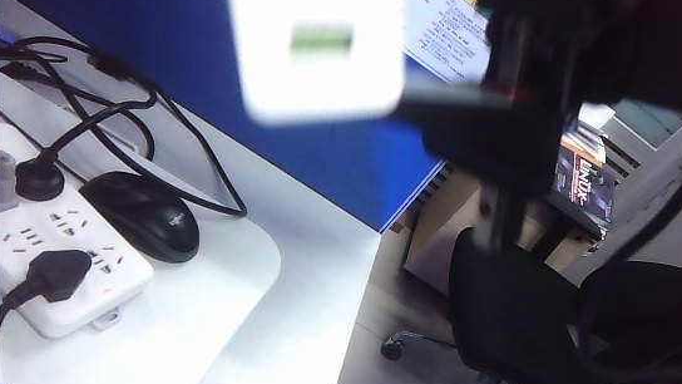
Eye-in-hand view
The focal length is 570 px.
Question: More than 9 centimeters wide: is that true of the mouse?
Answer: no

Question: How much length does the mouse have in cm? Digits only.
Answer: 10.2

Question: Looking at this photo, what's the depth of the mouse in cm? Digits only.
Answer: 49.6

